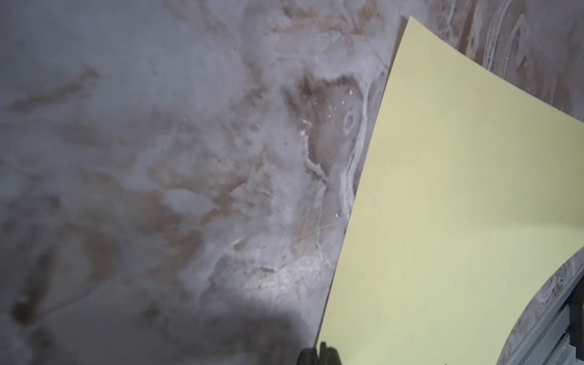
What depth does the camera see the spot at column 268, row 323 at? [centimetres]
about 9.3 cm

What depth does the camera see the spot at column 82, row 73 at? [centimetres]
about 7.2 cm

What depth does the camera see the spot at column 131, row 36 at? [centimetres]
about 7.6 cm

What depth does the camera see the spot at column 127, row 8 at? [centimetres]
about 7.6 cm

What depth does the camera see the spot at column 402, row 284 at? [centimetres]
about 12.1 cm

What depth does the camera see the spot at column 414, row 127 at? [centimetres]
about 12.1 cm

In this photo, does the spot at column 162, row 53 lie less than 6 cm from the point the shot was taken from?
no

